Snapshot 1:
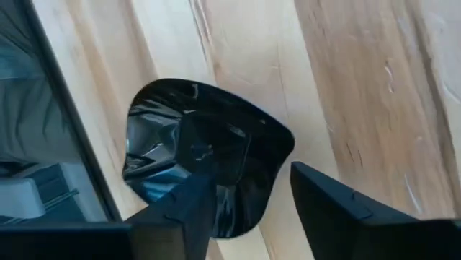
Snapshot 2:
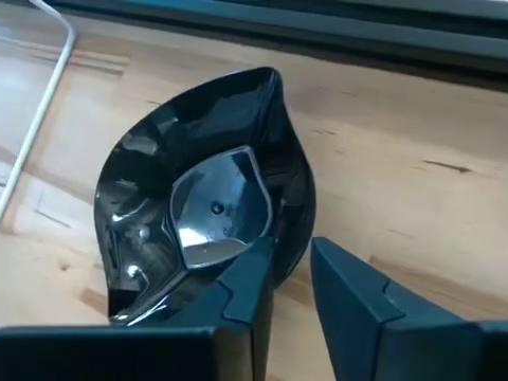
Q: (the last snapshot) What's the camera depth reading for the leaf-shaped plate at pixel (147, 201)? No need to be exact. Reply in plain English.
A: Maybe 12 cm.
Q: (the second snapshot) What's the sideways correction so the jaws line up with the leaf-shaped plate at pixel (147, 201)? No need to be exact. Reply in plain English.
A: My estimate is 5 cm left.
